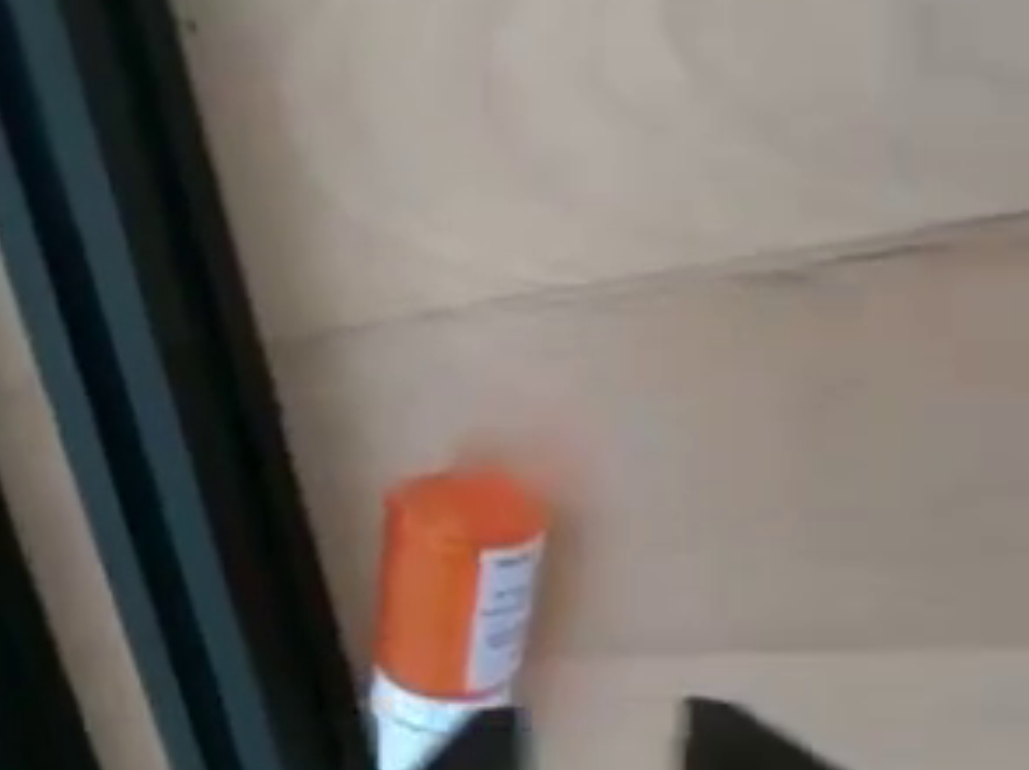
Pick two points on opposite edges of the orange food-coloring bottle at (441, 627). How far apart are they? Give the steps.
Real span ≈ 1.8 cm
Opposite edges: (380, 623), (527, 634)
Span in the image = √((527 − 380)² + (634 − 623)²) = 147 px
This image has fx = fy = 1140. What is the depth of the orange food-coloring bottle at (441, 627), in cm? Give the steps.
Depth = focal length × real span ÷ span in the image = 1140 × 1.8 ÷ 147 = 14.0 cm
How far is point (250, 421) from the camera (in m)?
0.142
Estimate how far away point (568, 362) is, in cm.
13.4
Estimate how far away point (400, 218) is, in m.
0.134
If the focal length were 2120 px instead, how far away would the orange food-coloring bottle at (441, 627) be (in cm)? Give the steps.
Depth = focal length × real span ÷ span in the image = 2120 × 1.8 ÷ 147 = 26.0 cm
